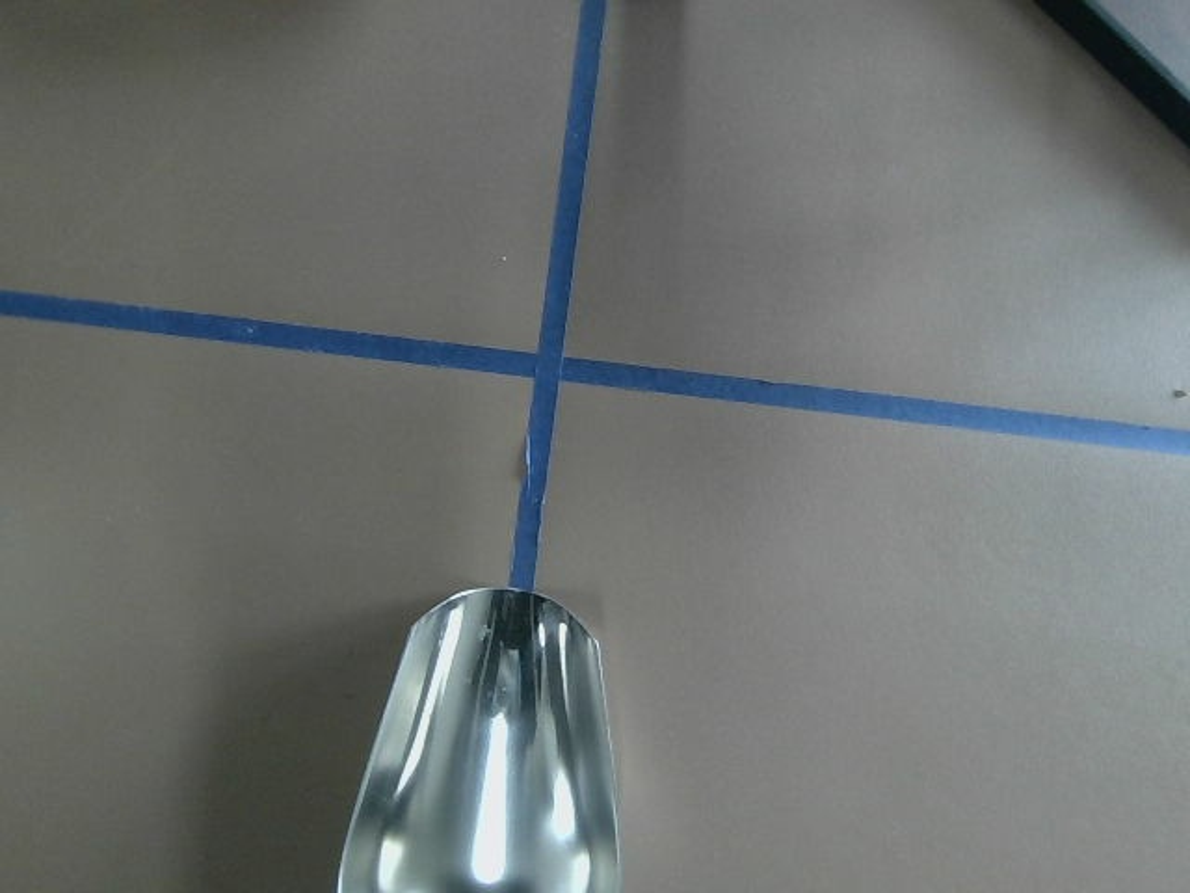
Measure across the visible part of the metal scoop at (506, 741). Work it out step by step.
True size: about 8.6 cm
Edge pixels: (376, 741), (608, 741)
Apparent size = 608 - 376 = 232 px
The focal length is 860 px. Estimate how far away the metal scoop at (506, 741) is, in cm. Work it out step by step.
Distance = focal length * true size / apparent size = 860 * 8.6 / 232 = 31.9 cm
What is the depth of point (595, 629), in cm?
34.0
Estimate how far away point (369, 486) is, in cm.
33.9
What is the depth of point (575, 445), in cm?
34.2
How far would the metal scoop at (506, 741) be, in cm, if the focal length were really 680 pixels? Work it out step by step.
Distance = focal length * true size / apparent size = 680 * 8.6 / 232 = 25.2 cm
